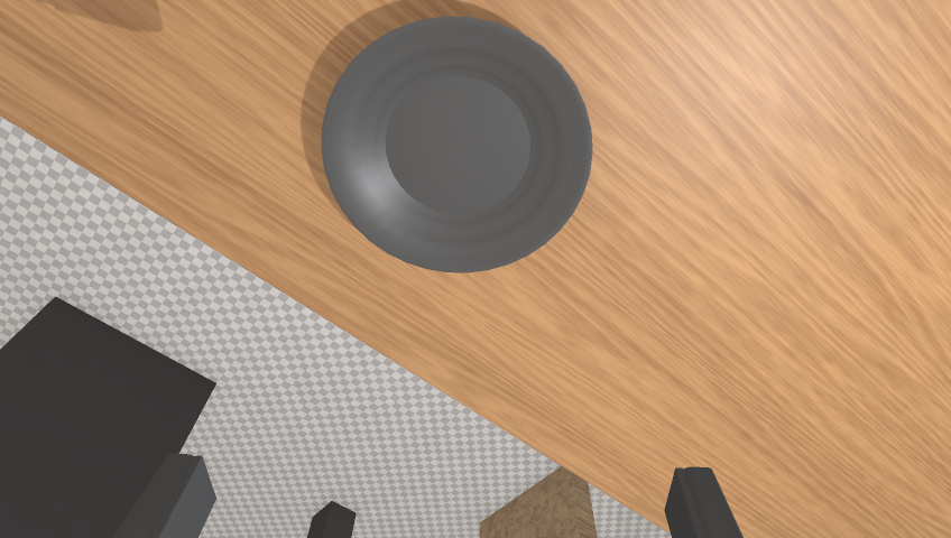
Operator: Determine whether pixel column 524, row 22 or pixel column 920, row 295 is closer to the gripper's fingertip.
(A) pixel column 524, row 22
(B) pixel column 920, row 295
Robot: (A) pixel column 524, row 22
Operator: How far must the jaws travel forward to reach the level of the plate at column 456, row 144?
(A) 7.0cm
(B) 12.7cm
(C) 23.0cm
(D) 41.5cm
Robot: (C) 23.0cm
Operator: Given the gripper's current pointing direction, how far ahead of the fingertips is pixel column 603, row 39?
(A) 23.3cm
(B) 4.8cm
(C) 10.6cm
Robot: (A) 23.3cm
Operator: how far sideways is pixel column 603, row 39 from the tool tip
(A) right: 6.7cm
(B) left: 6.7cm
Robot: (A) right: 6.7cm
